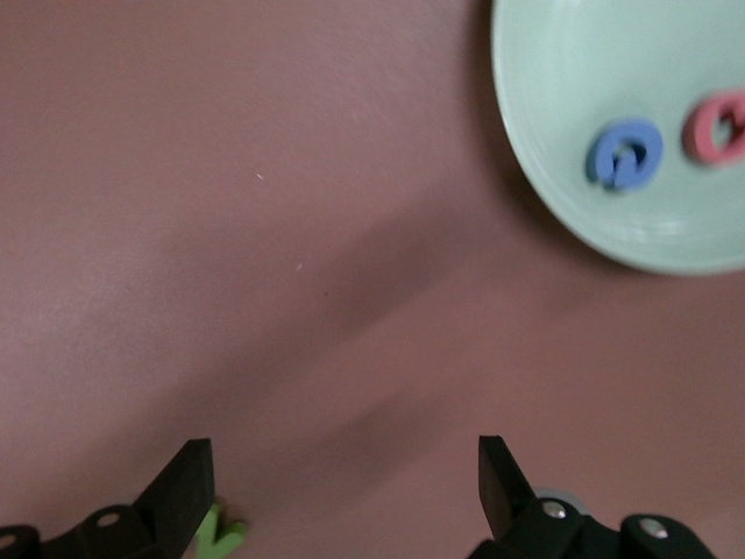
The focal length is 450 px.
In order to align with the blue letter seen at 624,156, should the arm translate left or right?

right

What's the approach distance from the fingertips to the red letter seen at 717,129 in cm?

5.8

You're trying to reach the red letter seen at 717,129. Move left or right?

right

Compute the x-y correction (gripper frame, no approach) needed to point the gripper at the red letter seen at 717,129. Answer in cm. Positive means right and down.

[17.2, -12.5]

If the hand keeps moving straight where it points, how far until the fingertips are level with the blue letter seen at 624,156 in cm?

5.4

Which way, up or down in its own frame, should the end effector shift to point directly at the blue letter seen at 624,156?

up

